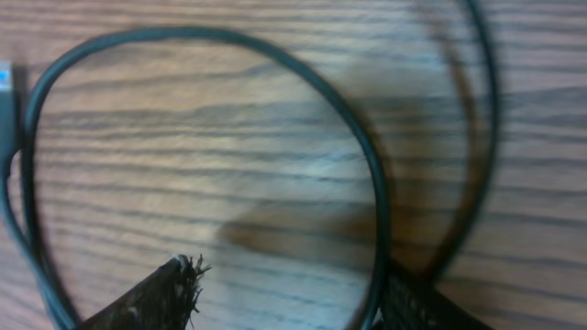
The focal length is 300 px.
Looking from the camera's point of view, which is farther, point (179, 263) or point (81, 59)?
point (81, 59)

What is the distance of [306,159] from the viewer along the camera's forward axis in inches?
3.99

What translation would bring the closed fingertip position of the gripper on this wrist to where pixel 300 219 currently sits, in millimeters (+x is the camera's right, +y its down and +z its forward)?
(4, -15, 9)

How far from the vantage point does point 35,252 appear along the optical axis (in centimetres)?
14.2

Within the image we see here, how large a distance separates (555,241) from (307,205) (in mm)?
72

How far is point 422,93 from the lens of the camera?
0.089 metres

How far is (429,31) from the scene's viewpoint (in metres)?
0.087

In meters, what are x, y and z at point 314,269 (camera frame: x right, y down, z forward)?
(0.008, 0.037, 0.104)

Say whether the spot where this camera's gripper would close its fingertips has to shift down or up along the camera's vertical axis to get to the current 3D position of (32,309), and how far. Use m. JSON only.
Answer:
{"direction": "down", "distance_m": 0.038}

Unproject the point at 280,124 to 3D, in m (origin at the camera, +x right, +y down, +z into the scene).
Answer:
(-0.004, -0.014, 0.103)

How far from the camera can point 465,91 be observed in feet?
0.282

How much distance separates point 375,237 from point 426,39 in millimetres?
63

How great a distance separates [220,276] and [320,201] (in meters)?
0.051

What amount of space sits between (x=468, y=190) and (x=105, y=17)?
0.484ft

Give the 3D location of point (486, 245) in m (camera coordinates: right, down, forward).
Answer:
(0.059, 0.024, 0.088)

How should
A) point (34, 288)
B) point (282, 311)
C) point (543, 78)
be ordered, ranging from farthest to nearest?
point (34, 288) > point (282, 311) > point (543, 78)

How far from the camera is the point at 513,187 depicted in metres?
0.085

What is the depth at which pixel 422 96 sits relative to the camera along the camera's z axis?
8.9cm

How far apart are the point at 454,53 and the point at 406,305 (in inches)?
2.81

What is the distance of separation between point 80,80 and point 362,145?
0.395ft

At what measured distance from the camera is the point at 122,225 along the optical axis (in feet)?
0.416

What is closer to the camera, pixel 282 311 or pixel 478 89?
pixel 478 89

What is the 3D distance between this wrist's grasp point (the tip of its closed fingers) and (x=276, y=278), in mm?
17

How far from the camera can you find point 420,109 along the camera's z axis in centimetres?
9.0

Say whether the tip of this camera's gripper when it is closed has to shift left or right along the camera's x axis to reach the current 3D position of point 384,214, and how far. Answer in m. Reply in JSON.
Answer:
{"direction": "right", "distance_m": 0.030}

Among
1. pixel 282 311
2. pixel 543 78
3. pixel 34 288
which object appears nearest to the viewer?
pixel 543 78
